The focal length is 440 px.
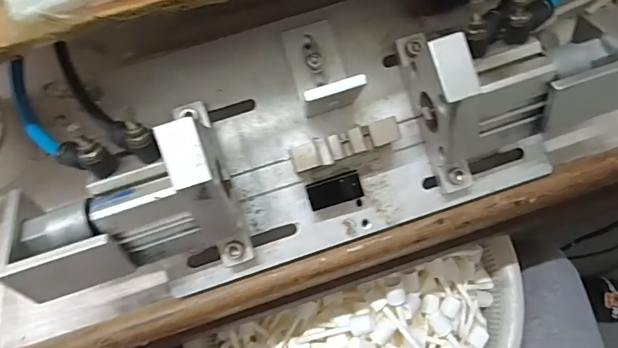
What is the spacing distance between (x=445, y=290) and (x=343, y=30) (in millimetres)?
302

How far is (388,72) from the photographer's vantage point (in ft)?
1.02

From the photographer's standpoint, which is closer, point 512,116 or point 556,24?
point 512,116

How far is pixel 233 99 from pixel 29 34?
0.404 ft

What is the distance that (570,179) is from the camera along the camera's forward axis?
0.31m

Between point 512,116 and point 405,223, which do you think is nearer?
point 512,116

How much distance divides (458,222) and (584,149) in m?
0.12

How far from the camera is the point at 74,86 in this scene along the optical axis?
0.29 metres

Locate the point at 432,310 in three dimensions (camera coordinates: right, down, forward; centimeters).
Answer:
(13.1, 14.5, 46.4)

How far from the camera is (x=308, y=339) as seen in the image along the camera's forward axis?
0.44 metres

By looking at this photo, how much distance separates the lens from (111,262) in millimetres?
261

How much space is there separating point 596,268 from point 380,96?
88.0 centimetres

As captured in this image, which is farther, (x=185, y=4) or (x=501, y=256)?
(x=501, y=256)

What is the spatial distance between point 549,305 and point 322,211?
32.0 centimetres

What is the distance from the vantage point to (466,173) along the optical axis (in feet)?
0.97

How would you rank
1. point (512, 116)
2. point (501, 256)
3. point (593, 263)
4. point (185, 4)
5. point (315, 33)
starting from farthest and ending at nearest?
point (593, 263) > point (501, 256) > point (315, 33) > point (512, 116) > point (185, 4)

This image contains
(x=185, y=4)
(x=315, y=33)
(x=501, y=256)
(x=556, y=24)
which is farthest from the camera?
(x=501, y=256)

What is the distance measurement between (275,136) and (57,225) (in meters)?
0.14

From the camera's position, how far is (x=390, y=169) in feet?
1.02

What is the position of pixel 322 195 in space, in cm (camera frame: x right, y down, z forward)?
(0.9, 1.4, 29.0)

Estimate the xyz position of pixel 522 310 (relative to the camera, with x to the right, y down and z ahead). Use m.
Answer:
(0.223, 0.143, 0.452)

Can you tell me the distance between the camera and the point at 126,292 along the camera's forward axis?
32.3cm

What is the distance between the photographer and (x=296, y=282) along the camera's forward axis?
1.024 feet
